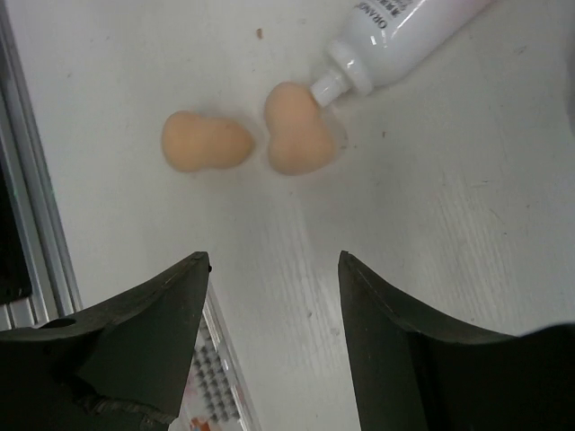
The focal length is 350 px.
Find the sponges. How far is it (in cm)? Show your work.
Position in the image: (207, 144)
Edges: (161, 141), (254, 141)
Apparent size = 254 - 161 = 93 px
True size ~ 5.7 cm
Depth = focal length * true size / apparent size = 350 * 5.7 / 93 = 21.5 cm
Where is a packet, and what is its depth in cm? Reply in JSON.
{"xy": [211, 386], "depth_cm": 25.5}
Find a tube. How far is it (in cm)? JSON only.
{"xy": [395, 40], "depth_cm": 16.8}
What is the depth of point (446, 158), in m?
0.200
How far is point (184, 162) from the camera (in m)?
0.219
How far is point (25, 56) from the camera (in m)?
0.295
